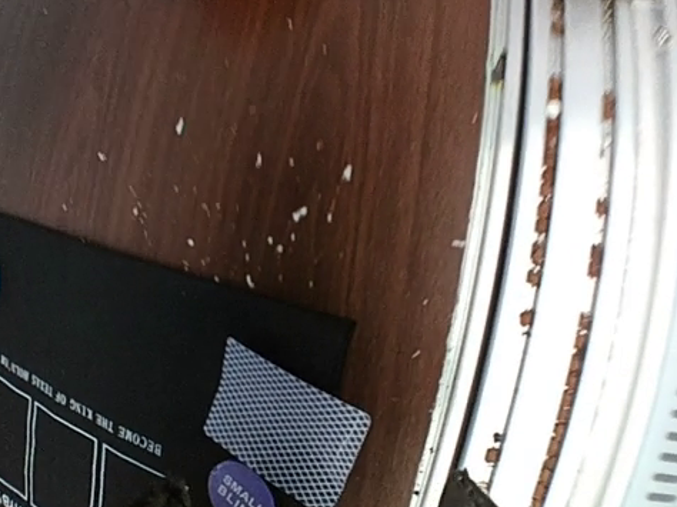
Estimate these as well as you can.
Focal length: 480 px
Between point (x=294, y=36) and point (x=600, y=342), the one that comes first in depth is point (x=600, y=342).
